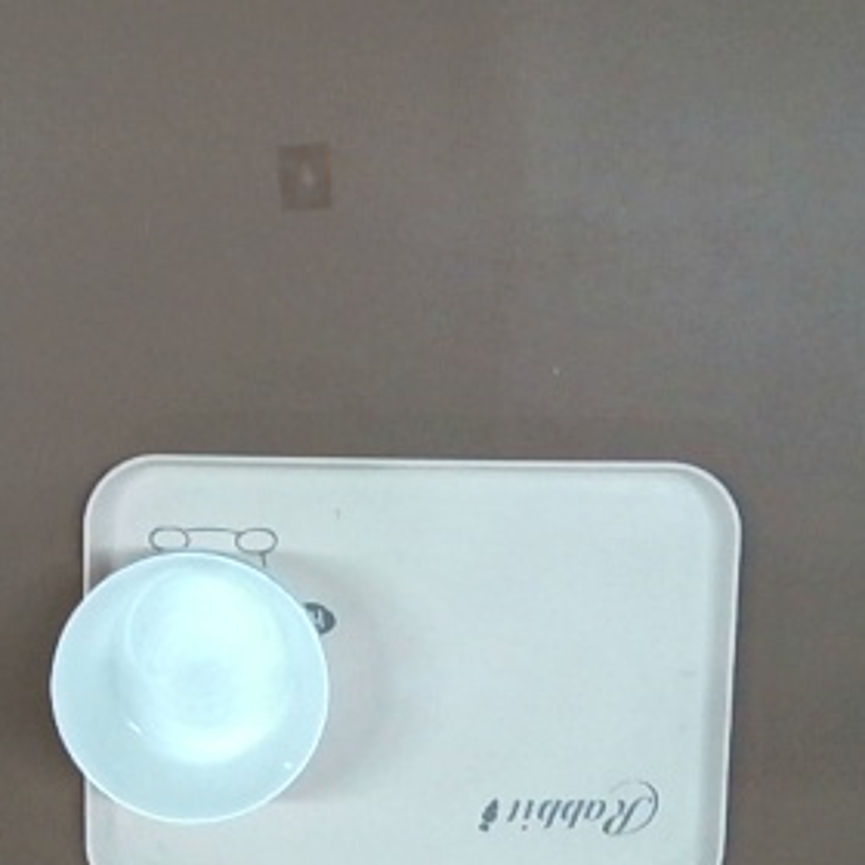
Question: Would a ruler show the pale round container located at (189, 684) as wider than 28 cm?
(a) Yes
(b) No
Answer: b

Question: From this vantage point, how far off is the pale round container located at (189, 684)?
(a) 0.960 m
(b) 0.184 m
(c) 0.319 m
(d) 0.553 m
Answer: d

